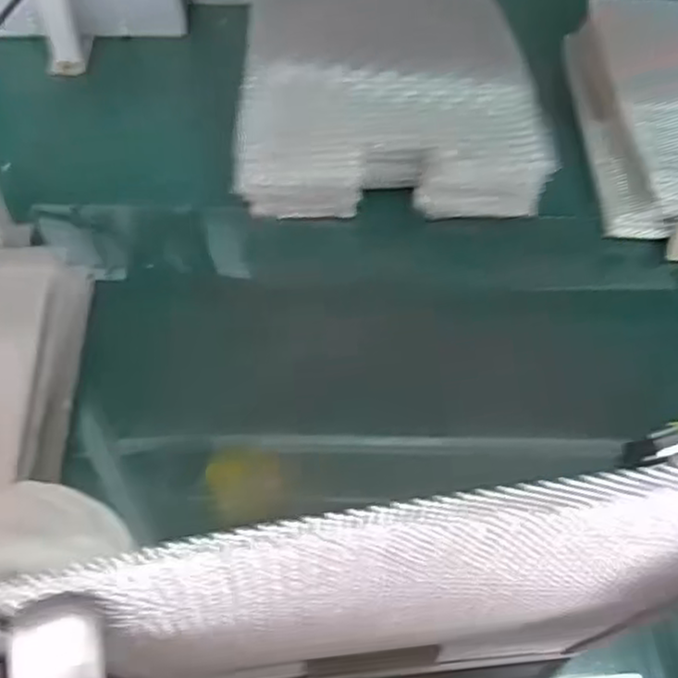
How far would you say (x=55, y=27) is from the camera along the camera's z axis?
2.670 feet

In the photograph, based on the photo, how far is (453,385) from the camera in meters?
0.76

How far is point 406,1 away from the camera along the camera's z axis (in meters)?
0.75

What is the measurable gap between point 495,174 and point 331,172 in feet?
0.51

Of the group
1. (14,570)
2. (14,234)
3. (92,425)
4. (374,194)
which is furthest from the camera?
(92,425)

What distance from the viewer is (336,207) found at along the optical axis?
0.70 metres

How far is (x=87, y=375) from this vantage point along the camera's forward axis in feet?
3.18

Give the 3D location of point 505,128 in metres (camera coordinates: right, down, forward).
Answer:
(0.158, -0.200, 0.672)

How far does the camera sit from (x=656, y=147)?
2.336 feet

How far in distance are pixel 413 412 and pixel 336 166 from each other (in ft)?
0.94

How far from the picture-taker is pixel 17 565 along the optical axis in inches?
7.75

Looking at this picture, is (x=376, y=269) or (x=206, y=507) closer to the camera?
(x=376, y=269)

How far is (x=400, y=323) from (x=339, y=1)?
0.34 meters

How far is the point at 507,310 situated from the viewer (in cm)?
74.6

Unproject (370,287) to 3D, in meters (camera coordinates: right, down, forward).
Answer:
(0.034, -0.056, 0.776)

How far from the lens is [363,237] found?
0.75m

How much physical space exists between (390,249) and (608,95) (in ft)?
1.04

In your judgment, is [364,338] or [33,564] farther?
[364,338]

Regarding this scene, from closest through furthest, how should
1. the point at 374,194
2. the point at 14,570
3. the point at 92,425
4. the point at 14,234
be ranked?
the point at 14,570 → the point at 14,234 → the point at 374,194 → the point at 92,425

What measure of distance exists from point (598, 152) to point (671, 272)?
155 millimetres

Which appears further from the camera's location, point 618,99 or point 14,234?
point 618,99

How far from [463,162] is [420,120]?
59 mm

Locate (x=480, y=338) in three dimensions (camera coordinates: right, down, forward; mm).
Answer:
(151, -1, 755)
